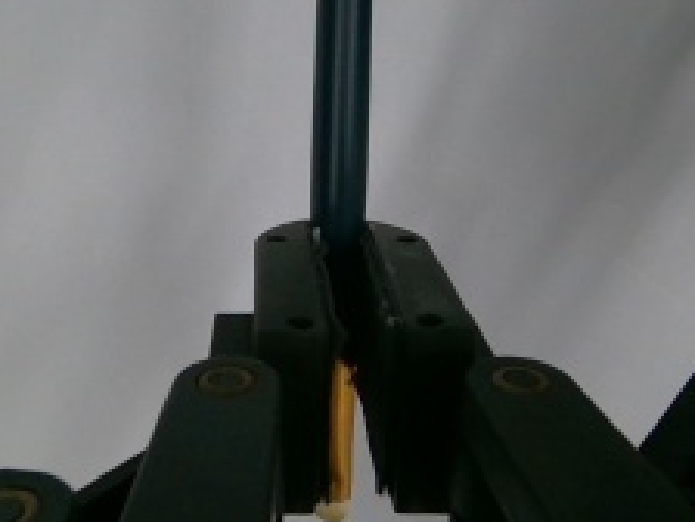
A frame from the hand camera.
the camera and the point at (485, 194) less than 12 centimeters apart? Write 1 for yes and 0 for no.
0
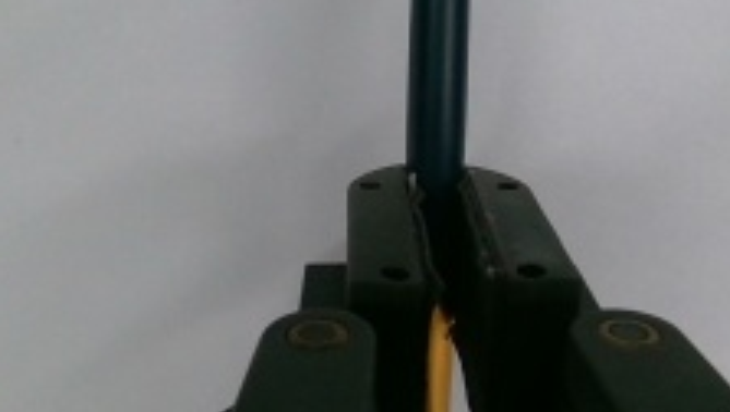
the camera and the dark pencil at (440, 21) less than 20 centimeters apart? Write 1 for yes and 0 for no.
1
